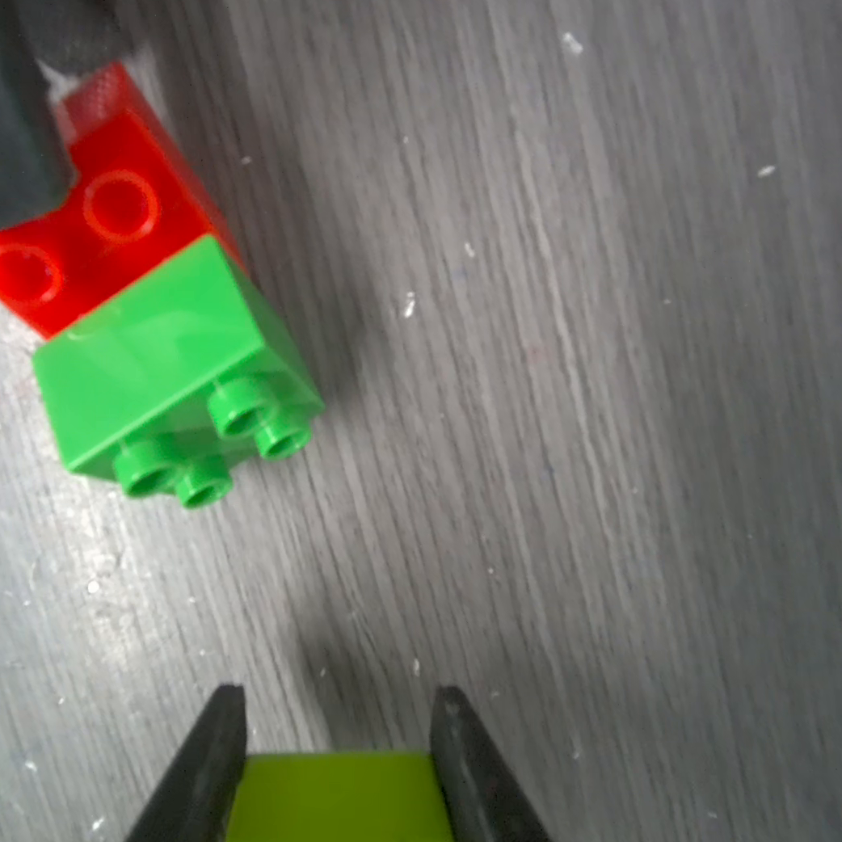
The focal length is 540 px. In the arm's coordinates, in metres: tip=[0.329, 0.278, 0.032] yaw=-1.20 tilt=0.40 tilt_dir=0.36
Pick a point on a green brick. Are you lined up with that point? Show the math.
Green brick: pixel (178, 389)
Where the gripper would land: (358, 712)
Error right in the picture ≈ -0.024 m
Error up in the picture ≈ 0.053 m
Picture right, in the arm's axes = (cos(yaw), sin(yaw)) = (cos(-1.20), sin(-1.20)) = (0.362, -0.932)
Picture up, in the arm's axes = (-sin(yaw), cos(yaw)) = (0.932, 0.362)
Move = error right × picture right + error up × picture up = -0.024 × (0.362, -0.932) + 0.053 × (0.932, 0.362) = (0.041, 0.042) m
New position = tip + move = (0.329, 0.278) + (0.041, 0.042) = (0.370, 0.320) m
Distance to move = √(0.041² + 0.042²) = 0.059 m
Lined up (within 0.02 m)? 0.059 ≥ 0.02, so no
